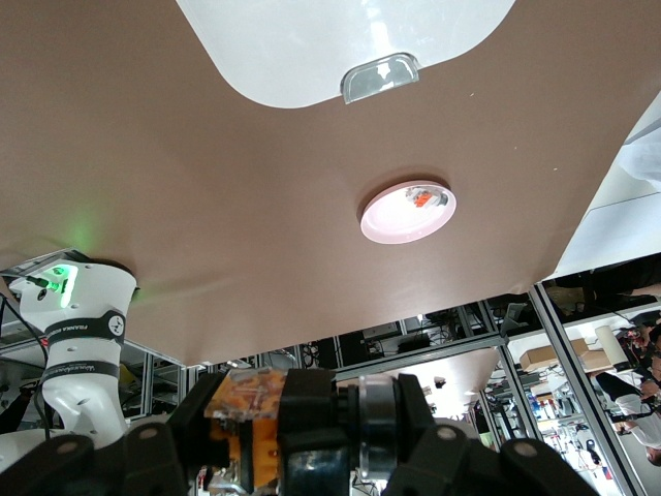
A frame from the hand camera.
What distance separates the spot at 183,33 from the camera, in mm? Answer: 421 mm.
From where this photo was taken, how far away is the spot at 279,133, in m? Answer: 0.559 m.
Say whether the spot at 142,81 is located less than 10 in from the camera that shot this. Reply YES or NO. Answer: NO.
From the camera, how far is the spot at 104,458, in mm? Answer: 108 mm.
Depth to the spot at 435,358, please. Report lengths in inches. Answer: 76.6 in.
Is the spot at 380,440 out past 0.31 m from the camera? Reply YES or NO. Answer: NO.
